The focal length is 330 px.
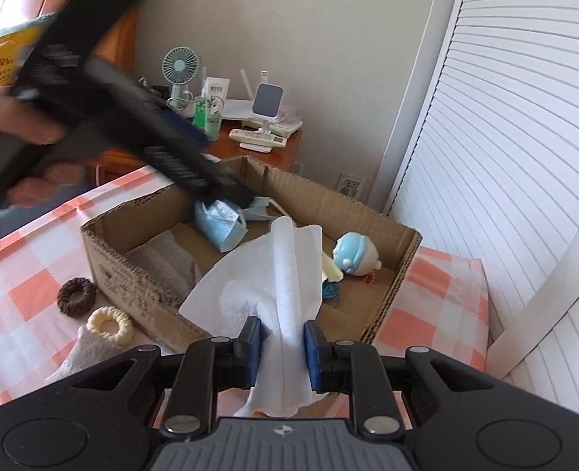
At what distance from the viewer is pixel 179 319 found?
23.1cm

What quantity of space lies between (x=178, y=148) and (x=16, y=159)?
10.7cm

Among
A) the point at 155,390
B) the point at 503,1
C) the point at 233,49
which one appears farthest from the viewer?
the point at 233,49

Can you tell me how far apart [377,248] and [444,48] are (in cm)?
72.2

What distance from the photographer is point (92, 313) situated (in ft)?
0.922

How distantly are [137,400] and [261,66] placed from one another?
101.6cm

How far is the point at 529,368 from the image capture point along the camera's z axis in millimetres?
268

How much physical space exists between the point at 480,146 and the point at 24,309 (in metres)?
0.734

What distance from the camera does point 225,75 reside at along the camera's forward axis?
3.095 feet

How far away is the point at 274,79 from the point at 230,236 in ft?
2.478

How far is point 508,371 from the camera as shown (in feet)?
0.979

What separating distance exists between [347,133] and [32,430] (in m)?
1.061

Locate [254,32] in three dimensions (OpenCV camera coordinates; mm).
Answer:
(-98, -594, 859)

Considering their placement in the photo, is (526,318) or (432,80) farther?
(432,80)

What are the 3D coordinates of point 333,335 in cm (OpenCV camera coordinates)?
(4.1, 9.2, 30.2)

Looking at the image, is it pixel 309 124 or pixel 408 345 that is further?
pixel 309 124

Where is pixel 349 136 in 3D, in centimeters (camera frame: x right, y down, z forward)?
(18.7, -31.2, 101.9)

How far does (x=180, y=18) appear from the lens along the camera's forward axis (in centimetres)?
83.6

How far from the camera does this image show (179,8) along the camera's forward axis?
2.679ft

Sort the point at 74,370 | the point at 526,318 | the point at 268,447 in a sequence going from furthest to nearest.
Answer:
1. the point at 526,318
2. the point at 74,370
3. the point at 268,447

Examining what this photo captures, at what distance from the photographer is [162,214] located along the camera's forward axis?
0.354m

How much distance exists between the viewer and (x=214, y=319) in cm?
15.1

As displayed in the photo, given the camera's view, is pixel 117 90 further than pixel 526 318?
No
